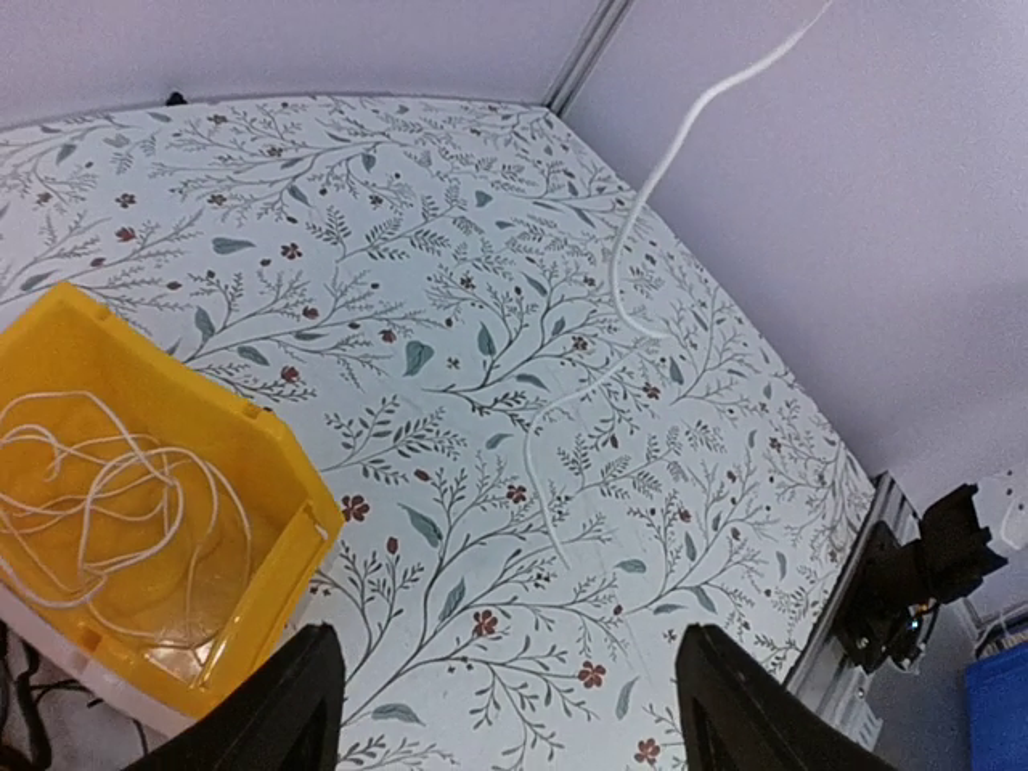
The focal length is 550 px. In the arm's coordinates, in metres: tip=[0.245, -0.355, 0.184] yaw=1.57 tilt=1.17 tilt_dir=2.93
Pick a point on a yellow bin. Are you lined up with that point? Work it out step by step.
Yellow bin: at (69, 344)
Spot straight below the gripper: (337, 702)
Offset right in the image: about -0.167 m
Offset up in the image: about 0.119 m
Image right, in the arm's axes = (cos(yaw), sin(yaw)) = (cos(1.57), sin(1.57)) = (0.001, 1.000)
Image up, in the arm's axes = (-sin(yaw), cos(yaw)) = (-1.000, 0.001)
Move = offset right * image right + offset up * image up = -0.167 * (0.001, 1.000) + 0.119 * (-1.000, 0.001) = (-0.119, -0.167) m
New position = tip + move = (0.245, -0.355) + (-0.119, -0.167) = (0.126, -0.522) m
Length of the move = sqrt((-0.119)^2 + (-0.167)^2) = 0.205 m
Lined up (within 0.02 m)? 0.205 >= 0.02, so no
